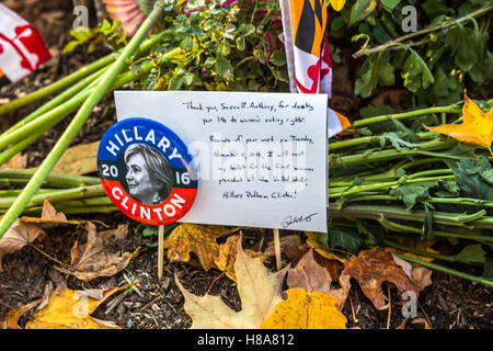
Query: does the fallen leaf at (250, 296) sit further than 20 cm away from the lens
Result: yep
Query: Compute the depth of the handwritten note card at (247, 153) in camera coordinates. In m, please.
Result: 0.521 m
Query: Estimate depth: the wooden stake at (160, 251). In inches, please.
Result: 21.6 in
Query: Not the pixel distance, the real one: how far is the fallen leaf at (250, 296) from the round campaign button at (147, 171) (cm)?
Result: 11.4 cm
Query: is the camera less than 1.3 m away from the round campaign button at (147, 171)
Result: yep
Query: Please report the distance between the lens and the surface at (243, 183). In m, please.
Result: 0.529 m
